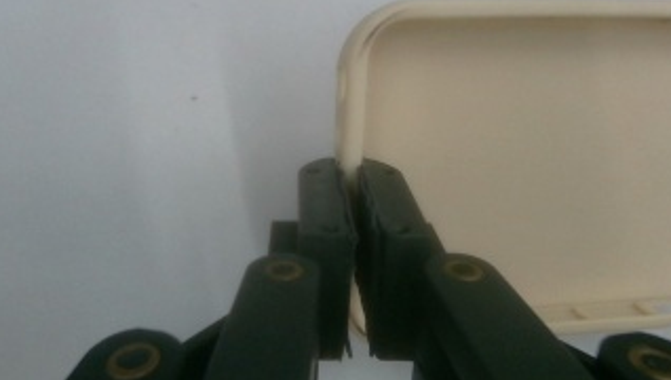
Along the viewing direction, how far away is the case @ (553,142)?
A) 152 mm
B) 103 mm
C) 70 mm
A
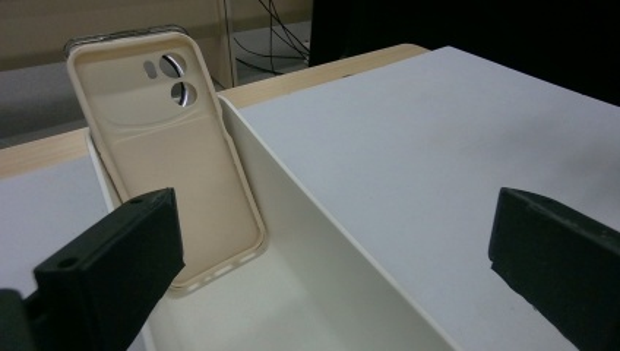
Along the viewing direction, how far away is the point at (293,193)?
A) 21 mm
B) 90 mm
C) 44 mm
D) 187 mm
D
